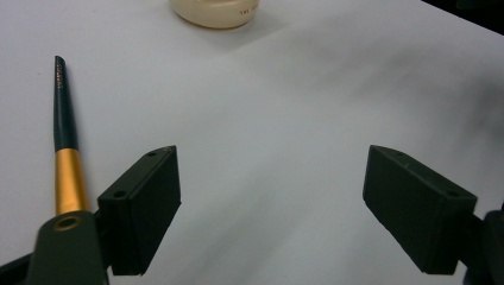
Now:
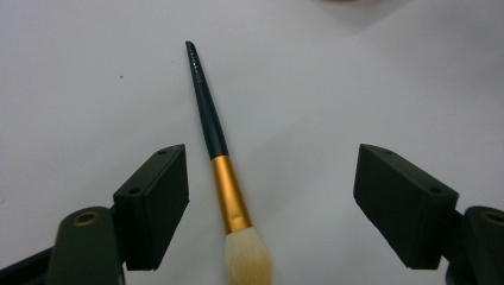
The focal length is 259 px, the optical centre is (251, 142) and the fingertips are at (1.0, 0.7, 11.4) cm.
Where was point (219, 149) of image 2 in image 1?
[65, 144]
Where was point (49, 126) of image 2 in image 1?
out of view
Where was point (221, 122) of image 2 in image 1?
[79, 123]
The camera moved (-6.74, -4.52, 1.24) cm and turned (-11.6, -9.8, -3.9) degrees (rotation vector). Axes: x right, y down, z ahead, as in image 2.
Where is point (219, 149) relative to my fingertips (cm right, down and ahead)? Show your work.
Match in image 1: (65, 144)
Lens distortion: small
With the camera's turn undone = (65, 144) rotated by (11.6, 9.8, 3.9) degrees = (124, 83)
Disparity in x = 124 - 219 = -95 px
Pixels from centre = 124 - 251 = -127 px
Depth = (focal length * move right - pixels from centre * move ahead) / disparity = (259 * (-6.74) - (-127) * 1.24) / (-95) = (-1745.66 - (-157.48)) / (-95) = -1588.18 / (-95) = 16.7 cm
Right of the camera = (x - centre x) * depth / focal length = (219 - 251) * 16.7 / 259 = -2.1 cm
Down from the camera = (y - centre y) * depth / focal length = (149 - 142) * 16.7 / 259 = 0.5 cm
Offset = (right, down, depth) - fingertips = (-2.1, 0.5, 16.7) - (1.0, 0.7, 11.4) = (-3.1, -0.2, 5.3) cm
If I closed now, would that point be between the fingertips? no
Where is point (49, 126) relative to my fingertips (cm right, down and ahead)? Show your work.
Match in image 1: out of view, so can't triangulate
Depth ≈ 17.3 cm
Right of the camera ≈ -13.7 cm
Down from the camera ≈ -1.1 cm
Offset = (right, down, depth) - fingertips = (-13.7, -1.1, 17.3) - (1.0, 0.7, 11.4) = (-14.7, -1.8, 5.9) cm
If I closed now, would that point be between the fingertips? no
